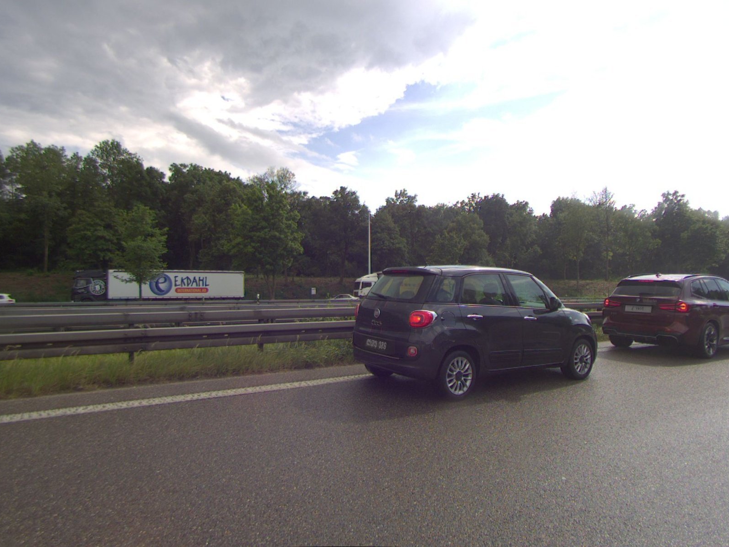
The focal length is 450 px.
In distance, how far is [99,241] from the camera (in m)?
53.0

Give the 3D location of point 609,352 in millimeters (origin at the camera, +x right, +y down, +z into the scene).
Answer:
(4918, 1527, 9212)

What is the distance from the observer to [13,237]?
6748 cm

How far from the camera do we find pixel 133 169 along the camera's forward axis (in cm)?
5948

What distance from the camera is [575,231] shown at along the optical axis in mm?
80186

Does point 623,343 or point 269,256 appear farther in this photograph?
point 269,256

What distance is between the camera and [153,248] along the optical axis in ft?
109

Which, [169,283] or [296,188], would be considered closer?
[169,283]

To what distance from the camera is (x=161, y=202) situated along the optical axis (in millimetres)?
64573

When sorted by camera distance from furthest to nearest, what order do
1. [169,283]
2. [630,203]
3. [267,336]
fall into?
[630,203] > [169,283] > [267,336]

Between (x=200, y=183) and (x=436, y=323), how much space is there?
6177 cm

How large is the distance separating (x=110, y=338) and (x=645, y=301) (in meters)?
10.0

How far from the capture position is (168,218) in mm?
73038

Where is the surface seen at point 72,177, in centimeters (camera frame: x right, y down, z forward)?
(-4436, -1406, 6642)

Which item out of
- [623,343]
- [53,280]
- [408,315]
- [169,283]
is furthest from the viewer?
[53,280]

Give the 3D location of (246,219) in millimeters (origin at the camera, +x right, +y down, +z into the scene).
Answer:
(-9652, -4269, 36377)

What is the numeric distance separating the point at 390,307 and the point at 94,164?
72.2 m

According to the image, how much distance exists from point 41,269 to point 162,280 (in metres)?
23.7

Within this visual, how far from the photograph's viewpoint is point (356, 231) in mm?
68474

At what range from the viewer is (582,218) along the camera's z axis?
3120 inches

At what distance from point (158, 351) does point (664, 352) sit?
379 inches

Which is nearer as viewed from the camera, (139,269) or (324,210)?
(139,269)

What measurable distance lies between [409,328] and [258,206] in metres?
34.4
